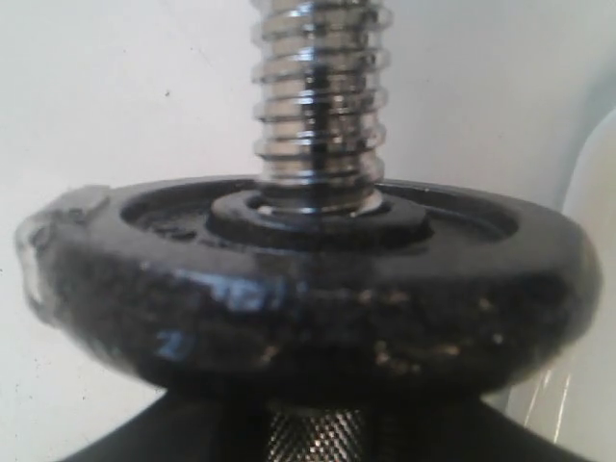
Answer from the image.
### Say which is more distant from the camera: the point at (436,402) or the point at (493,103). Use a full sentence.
Checking the point at (436,402) against the point at (493,103), the farther from the camera turns out to be the point at (493,103).

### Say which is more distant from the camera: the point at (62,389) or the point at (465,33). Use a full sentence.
Checking the point at (62,389) against the point at (465,33), the farther from the camera turns out to be the point at (62,389).

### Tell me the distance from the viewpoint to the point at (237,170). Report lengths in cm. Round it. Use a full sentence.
In this image, the depth of the point at (237,170) is roughly 16cm.

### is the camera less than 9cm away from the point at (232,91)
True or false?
False.

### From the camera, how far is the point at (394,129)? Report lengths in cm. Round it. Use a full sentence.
Seen from the camera, the point at (394,129) lies at a depth of 15cm.

